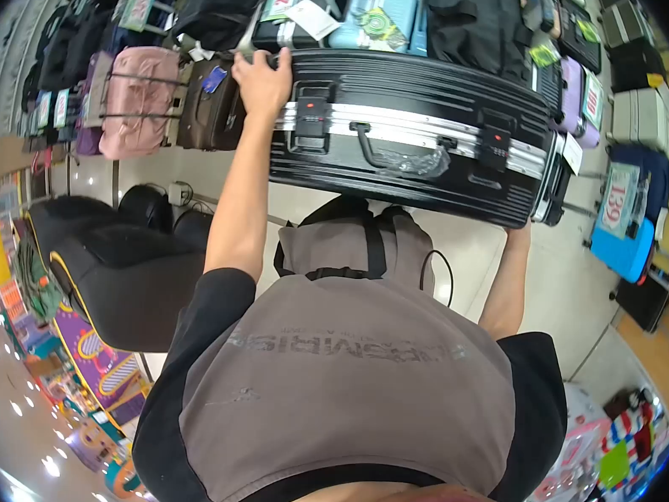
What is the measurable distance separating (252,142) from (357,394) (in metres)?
0.348

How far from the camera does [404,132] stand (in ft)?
1.223

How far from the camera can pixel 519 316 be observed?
0.404 m

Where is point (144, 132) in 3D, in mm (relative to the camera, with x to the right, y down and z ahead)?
(-761, -477, 762)

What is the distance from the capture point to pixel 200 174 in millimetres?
1839

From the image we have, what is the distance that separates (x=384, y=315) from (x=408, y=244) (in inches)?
10.12

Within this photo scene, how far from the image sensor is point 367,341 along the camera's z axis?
0.245 m

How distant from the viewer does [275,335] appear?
234 millimetres

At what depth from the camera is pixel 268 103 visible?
356mm

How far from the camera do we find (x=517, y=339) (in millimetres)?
296

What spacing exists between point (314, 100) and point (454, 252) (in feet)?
4.226

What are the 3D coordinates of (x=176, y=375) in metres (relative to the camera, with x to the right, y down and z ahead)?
(-0.132, 0.106, 0.172)

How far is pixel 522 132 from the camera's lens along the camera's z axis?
1.046 ft

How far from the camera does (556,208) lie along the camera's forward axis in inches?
28.39

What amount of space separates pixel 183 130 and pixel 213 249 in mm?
931

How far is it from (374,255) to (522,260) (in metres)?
0.340

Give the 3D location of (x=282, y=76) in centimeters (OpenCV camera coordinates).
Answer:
(-8.2, -28.6, 35.1)
